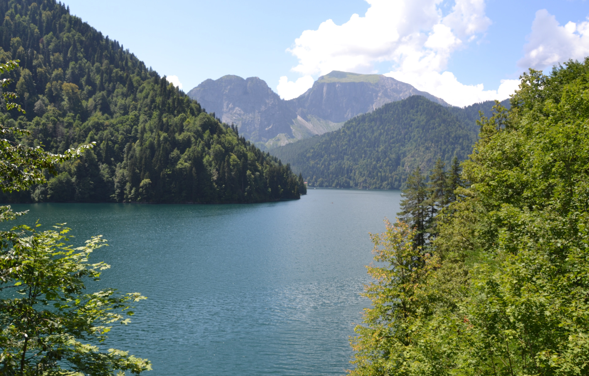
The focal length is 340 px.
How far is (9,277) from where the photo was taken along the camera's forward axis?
29.3 feet

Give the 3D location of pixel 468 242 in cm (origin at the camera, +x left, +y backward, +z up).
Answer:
(-1880, -3644, -584)

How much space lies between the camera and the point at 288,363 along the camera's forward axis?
96.4 ft

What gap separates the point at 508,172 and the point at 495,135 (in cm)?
910

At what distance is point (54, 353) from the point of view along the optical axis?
914 centimetres

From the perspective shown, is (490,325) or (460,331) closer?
(490,325)

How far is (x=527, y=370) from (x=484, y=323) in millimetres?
2746

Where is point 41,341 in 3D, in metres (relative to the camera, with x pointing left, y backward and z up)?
(6.98, -9.28, -4.24)

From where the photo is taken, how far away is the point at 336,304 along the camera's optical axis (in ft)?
142

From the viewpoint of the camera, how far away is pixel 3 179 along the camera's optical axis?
970cm

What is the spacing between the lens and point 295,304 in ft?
141

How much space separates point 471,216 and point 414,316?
66.8 ft

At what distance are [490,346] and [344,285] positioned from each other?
3556 centimetres

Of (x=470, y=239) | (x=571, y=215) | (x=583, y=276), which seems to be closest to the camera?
(x=583, y=276)

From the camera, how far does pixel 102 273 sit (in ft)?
161

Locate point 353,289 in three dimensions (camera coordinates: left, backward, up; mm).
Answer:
(-8570, -48625, -14704)

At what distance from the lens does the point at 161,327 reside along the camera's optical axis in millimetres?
34781

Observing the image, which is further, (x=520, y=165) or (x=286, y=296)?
(x=286, y=296)

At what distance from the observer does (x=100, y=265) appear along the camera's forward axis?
1346cm

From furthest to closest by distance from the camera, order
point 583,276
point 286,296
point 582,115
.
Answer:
point 286,296, point 582,115, point 583,276

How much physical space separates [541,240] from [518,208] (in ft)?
25.5

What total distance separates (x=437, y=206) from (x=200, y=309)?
38746 mm
